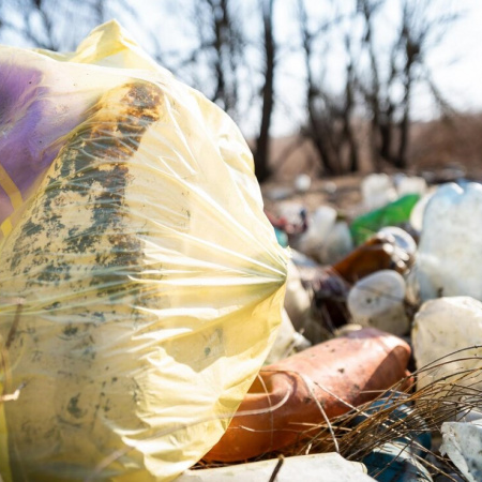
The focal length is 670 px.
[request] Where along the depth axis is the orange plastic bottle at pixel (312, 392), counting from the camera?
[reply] The depth is 505 millimeters.
